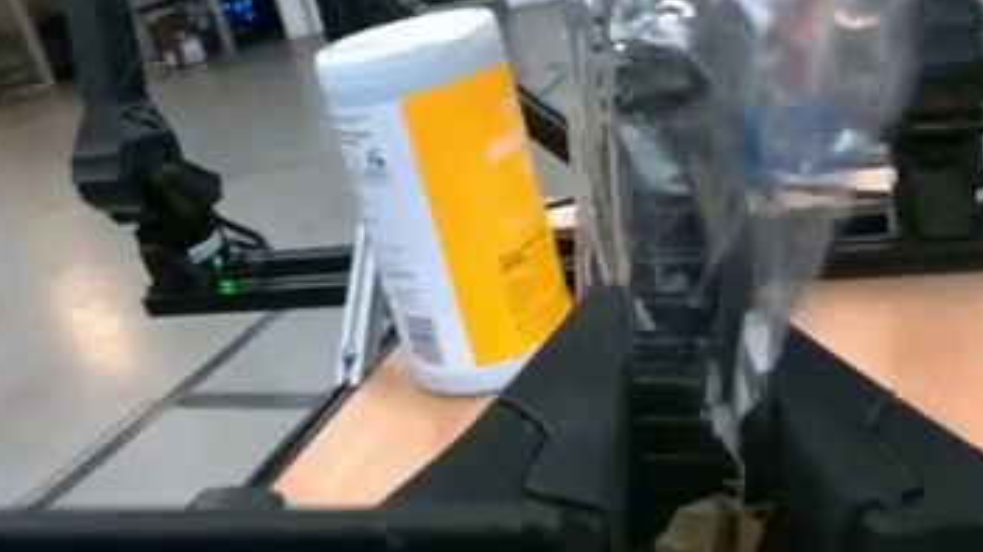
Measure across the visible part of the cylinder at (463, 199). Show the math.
Actual size ≈ 10.0 cm
Edges: (367, 229), (536, 178)
Size in pixels = sqrt((536 - 367)^2 + (229 - 178)^2) = 177 px
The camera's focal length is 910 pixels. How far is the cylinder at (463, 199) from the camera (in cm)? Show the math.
Depth = focal length * actual size / size in pixels = 910 * 10.0 / 177 = 51.4 cm
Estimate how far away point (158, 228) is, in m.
0.745
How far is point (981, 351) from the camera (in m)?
0.465
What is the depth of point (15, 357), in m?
3.016
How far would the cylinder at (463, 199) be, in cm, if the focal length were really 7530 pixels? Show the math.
Depth = focal length * actual size / size in pixels = 7530 * 10.0 / 177 = 425.4 cm
